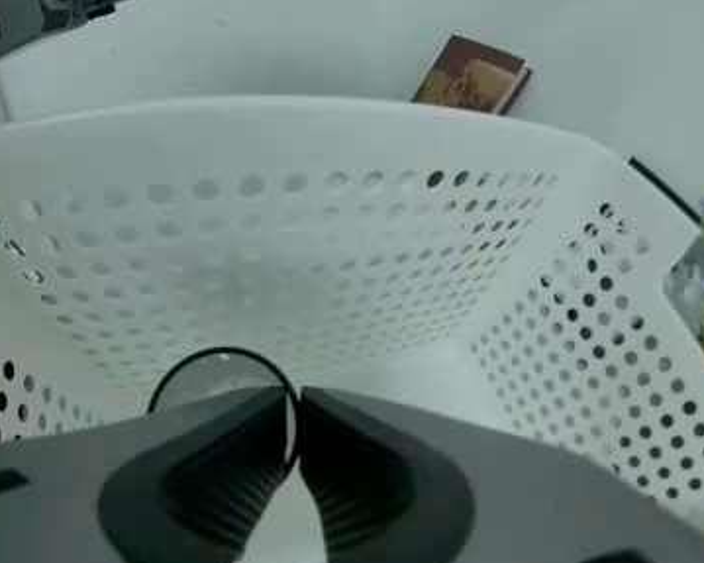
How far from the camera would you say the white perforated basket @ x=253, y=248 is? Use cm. 12.0
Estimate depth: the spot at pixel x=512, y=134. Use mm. 123
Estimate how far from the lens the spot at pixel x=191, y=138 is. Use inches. 2.9
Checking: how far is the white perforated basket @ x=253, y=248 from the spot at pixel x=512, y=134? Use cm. 12.9
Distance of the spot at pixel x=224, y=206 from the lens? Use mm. 99
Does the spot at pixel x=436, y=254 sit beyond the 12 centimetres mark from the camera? yes
